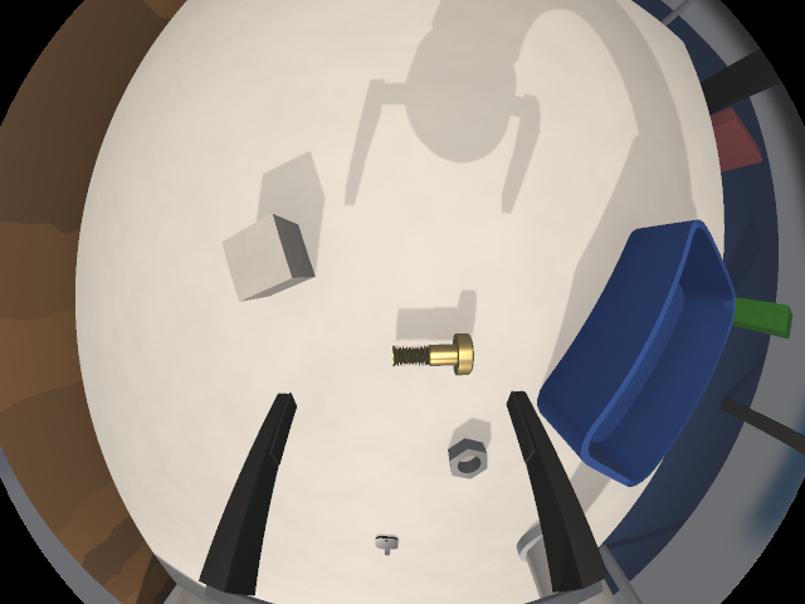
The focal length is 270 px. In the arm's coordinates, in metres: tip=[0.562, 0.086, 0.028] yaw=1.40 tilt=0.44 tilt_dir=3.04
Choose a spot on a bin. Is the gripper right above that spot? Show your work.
Bin: pixel (627, 342)
Where the gripper would land: (404, 360)
Error right in the picture ≈ 0.155 m
Error up in the picture ≈ 0.017 m
Picture right, in the arm's axes = (cos(yaw), sin(yaw)) = (cos(1.40), sin(1.40)) = (0.170, 0.985)
Picture up, in the arm's axes = (-sin(yaw), cos(yaw)) = (-0.985, 0.170)
Move = error right × picture right + error up × picture up = 0.155 × (0.170, 0.985) + 0.017 × (-0.985, 0.170) = (0.010, 0.156) m
Target = tip + move = (0.562, 0.086) + (0.010, 0.156) = (0.572, 0.242) m
Distance to move = √(0.010² + 0.156²) = 0.156 m
Lined up (within 0.02 m)? 0.156 ≥ 0.02, so no
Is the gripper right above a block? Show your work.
Block: pixel (267, 258)
Where the gripper would land: (404, 360)
Error right in the picture ≈ -0.087 m
Error up in the picture ≈ 0.072 m
Picture right, in the arm's axes = (cos(yaw), sin(yaw)) = (cos(1.40), sin(1.40)) = (0.170, 0.985)
Picture up, in the arm's axes = (-sin(yaw), cos(yaw)) = (-0.985, 0.170)
Move = error right × picture right + error up × picture up = -0.087 × (0.170, 0.985) + 0.072 × (-0.985, 0.170) = (-0.086, -0.073) m
Target = tip + move = (0.562, 0.086) + (-0.086, -0.073) = (0.476, 0.013) m
Distance to move = √((-0.086)² + (-0.073)²) = 0.113 m
Lined up (within 0.02 m)? 0.113 ≥ 0.02, so no
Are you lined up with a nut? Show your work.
Nut: pixel (468, 466)
Where the gripper would land: (404, 360)
Error right in the picture ≈ 0.057 m
Error up in the picture ≈ -0.109 m
Picture right, in the arm's axes = (cos(yaw), sin(yaw)) = (cos(1.40), sin(1.40)) = (0.170, 0.985)
Picture up, in the arm's axes = (-sin(yaw), cos(yaw)) = (-0.985, 0.170)
Move = error right × picture right + error up × picture up = 0.057 × (0.170, 0.985) + (-0.109) × (-0.985, 0.170) = (0.117, 0.038) m
Target = tip + move = (0.562, 0.086) + (0.117, 0.038) = (0.679, 0.124) m
Distance to move = √(0.117² + 0.038²) = 0.123 m
Lined up (within 0.02 m)? 0.123 ≥ 0.02, so no
